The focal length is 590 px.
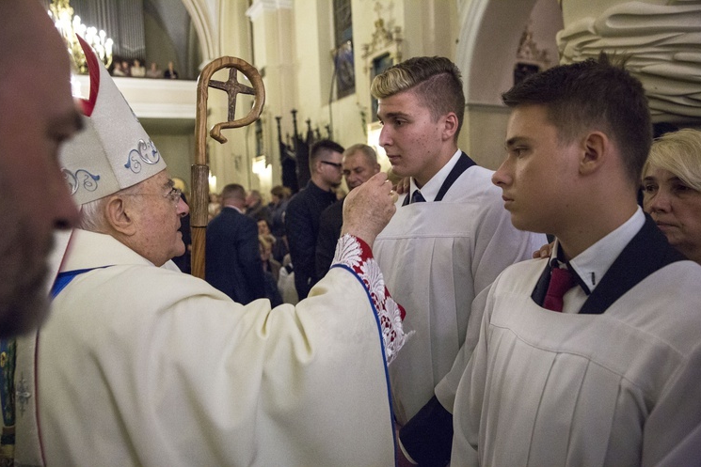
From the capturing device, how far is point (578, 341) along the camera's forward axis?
1.23m

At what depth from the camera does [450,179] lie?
82.5 inches

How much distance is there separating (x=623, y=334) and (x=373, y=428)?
0.59m

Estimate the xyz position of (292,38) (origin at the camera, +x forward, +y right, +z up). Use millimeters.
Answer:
(12917, -1277, 4285)

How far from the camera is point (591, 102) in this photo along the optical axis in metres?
1.35

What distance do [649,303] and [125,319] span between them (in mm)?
1089

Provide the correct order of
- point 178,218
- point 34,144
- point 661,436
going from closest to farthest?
point 34,144
point 661,436
point 178,218

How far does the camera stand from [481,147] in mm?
8096

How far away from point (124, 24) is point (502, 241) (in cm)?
2053

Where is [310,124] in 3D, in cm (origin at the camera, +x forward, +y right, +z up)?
(1211, -81, 224)

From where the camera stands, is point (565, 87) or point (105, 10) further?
point (105, 10)

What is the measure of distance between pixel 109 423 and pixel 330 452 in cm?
49

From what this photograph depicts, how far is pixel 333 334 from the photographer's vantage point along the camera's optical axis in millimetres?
1368

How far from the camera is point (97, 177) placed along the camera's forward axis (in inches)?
61.3

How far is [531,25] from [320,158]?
6.16m

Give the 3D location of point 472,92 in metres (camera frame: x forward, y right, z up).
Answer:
(7.96, 1.65, 1.90)

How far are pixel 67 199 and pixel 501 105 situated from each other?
8195mm

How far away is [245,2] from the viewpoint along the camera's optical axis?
15.1 m

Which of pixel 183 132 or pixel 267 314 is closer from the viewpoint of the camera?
pixel 267 314

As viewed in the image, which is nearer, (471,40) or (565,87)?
(565,87)

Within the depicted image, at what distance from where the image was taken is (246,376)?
1282mm

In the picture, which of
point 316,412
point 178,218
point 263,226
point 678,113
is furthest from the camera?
point 263,226

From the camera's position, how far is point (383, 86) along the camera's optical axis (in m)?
2.15
